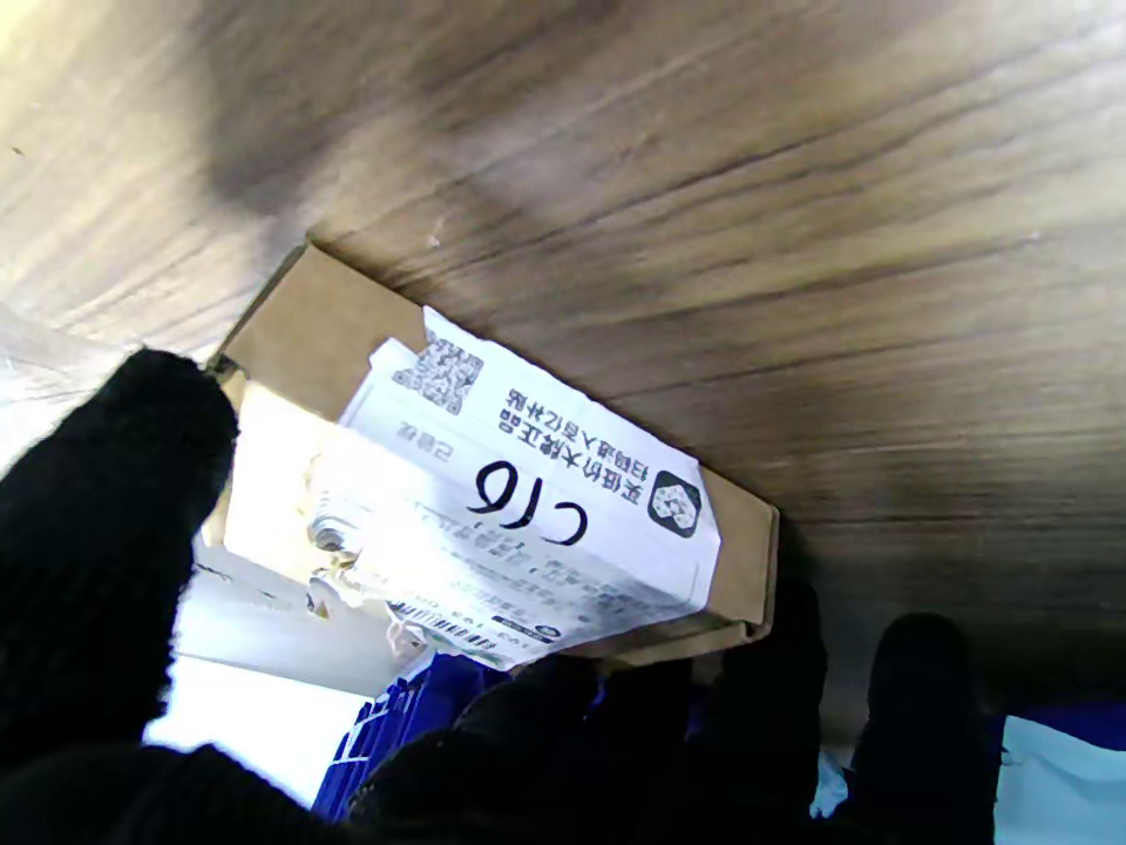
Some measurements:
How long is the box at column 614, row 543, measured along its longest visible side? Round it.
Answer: 10 centimeters
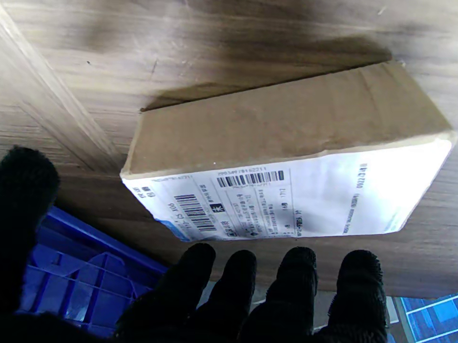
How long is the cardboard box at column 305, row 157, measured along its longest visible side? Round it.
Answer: 13 centimeters
